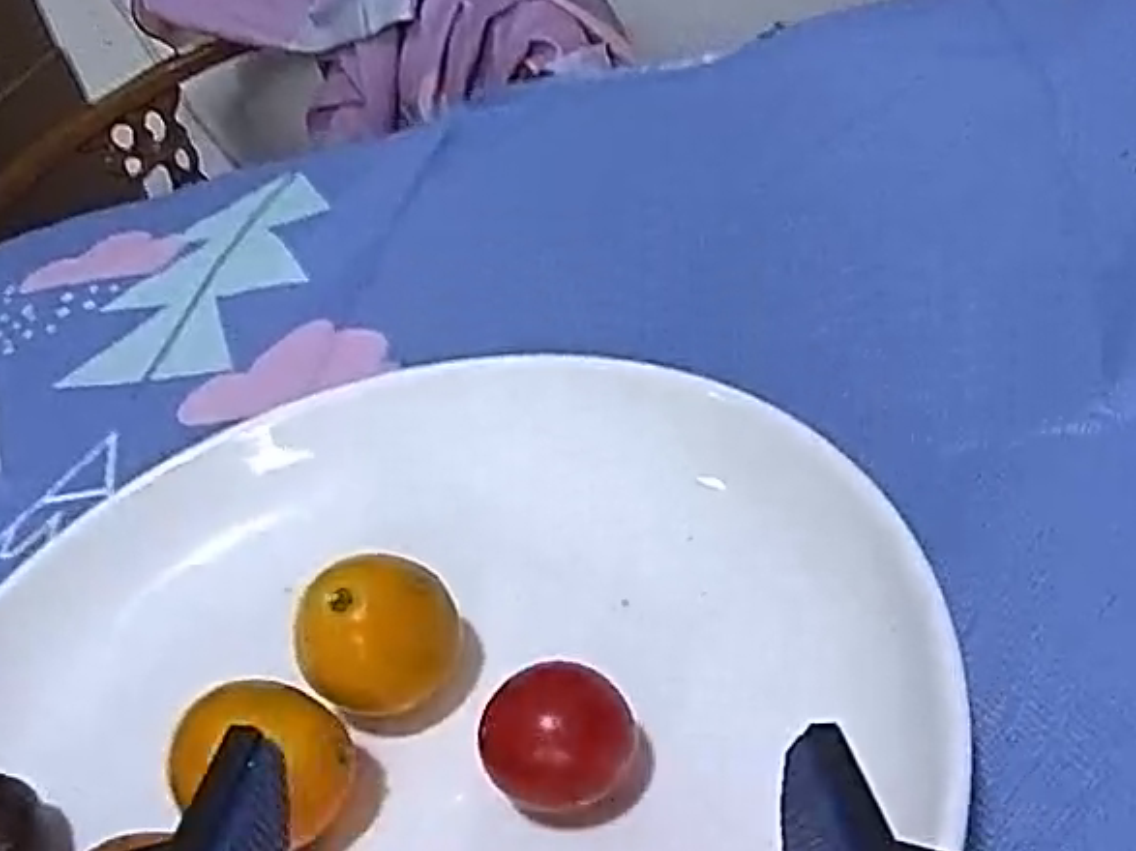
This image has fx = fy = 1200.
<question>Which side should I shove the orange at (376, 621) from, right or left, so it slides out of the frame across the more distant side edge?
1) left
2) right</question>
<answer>1</answer>
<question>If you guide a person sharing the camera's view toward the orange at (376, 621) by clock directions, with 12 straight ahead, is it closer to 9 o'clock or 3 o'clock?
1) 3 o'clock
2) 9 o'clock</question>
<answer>2</answer>
